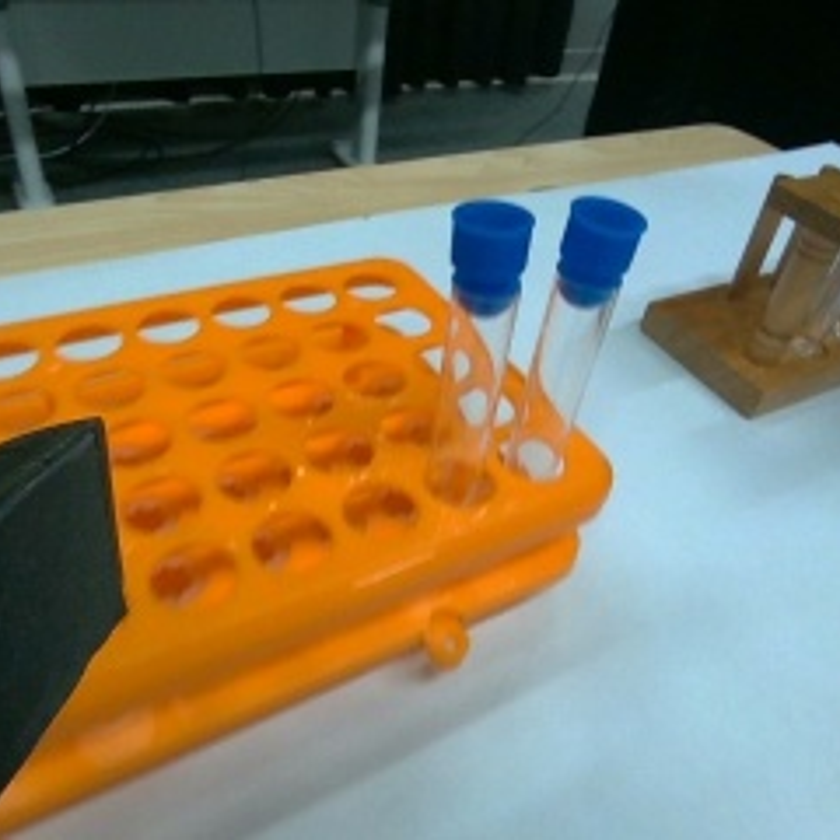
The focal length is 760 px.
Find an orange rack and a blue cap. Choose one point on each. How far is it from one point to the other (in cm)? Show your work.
Orange rack: at (306, 568), depth: about 16.5 cm
Blue cap: at (603, 225), depth: about 15.2 cm
Difference in the image plane: about 9.4 cm
Depth difference = 16.5 - 15.2 = 1.3 cm
Distance = sqrt(difference in the image plane^2 + depth difference^2) = sqrt(9.4^2 + 1.3^2) = 9.5 cm
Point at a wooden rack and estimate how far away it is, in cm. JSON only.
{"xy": [719, 327], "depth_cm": 32.4}
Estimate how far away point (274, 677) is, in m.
0.173
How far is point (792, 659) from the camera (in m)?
0.219
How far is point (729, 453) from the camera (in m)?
0.286
